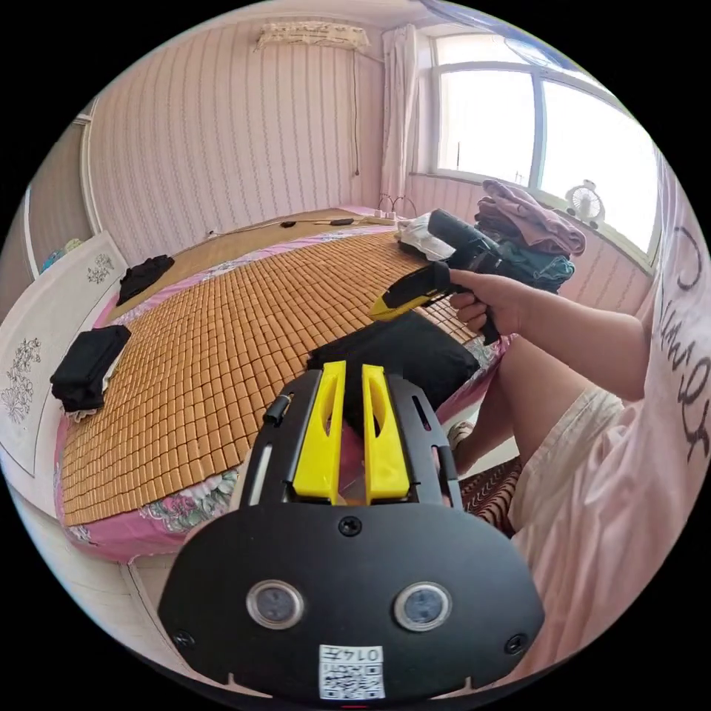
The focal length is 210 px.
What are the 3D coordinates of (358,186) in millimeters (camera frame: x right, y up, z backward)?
(3, 1984, -1843)

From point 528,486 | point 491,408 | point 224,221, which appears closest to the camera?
point 528,486

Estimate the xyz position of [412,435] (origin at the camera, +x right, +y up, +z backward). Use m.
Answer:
(0.022, -0.029, -0.078)

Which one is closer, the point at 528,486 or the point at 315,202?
the point at 528,486

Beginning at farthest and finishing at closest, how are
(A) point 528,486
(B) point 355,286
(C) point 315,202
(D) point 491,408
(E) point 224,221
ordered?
(C) point 315,202 > (E) point 224,221 > (B) point 355,286 > (D) point 491,408 > (A) point 528,486

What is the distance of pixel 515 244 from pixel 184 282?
1492mm

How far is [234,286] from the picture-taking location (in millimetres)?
729

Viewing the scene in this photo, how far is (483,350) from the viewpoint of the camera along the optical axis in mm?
498

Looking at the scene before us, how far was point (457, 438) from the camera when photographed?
2.630 feet

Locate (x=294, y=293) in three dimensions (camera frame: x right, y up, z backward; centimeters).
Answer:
(-21.5, 23.5, -66.3)

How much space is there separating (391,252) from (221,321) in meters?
0.783

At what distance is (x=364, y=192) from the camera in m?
1.919

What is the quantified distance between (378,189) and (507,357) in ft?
8.308

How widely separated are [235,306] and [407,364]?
0.590m

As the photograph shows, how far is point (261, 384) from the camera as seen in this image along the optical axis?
0.413 meters

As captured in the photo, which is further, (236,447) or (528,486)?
(236,447)

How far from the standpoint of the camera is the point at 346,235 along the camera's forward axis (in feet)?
3.609

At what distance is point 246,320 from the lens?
57.4cm

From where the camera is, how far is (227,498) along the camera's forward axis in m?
0.275

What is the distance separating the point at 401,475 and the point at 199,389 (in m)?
0.510

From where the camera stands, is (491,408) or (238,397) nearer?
(238,397)

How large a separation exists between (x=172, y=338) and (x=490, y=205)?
1.206m

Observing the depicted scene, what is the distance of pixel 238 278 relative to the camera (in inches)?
30.45
